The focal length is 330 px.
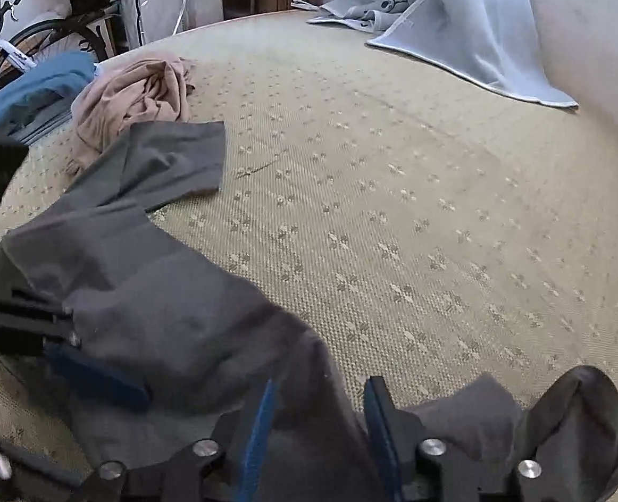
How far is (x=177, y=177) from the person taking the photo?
0.298 meters

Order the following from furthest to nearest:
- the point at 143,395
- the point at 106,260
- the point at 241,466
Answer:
the point at 106,260 → the point at 143,395 → the point at 241,466

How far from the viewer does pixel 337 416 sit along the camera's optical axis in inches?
5.02

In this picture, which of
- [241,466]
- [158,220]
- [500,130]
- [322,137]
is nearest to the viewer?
[241,466]

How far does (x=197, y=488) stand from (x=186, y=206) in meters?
0.264

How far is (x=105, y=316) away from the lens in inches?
6.42

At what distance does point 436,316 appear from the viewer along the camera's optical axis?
223 mm

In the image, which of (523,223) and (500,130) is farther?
(500,130)

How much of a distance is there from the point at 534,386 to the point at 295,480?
7.49 inches

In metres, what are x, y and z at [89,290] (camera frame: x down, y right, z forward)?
(0.020, -0.144, 0.179)

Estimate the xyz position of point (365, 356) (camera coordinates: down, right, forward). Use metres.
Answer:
(0.068, 0.037, 0.203)

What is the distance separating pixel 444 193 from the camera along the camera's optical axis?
1.016 ft

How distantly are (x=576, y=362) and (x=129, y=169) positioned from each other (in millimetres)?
449

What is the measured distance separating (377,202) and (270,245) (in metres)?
0.107

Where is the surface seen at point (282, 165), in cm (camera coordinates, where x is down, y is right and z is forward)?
(-8.6, -2.7, 32.3)

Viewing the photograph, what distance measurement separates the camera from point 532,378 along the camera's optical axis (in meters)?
0.191

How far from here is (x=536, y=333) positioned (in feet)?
0.705

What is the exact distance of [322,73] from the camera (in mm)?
497

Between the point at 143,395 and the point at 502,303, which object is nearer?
the point at 143,395

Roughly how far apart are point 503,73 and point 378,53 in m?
0.287

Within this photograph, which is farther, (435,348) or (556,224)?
(556,224)

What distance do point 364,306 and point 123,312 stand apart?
0.522ft

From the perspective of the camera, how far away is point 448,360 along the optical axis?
202mm
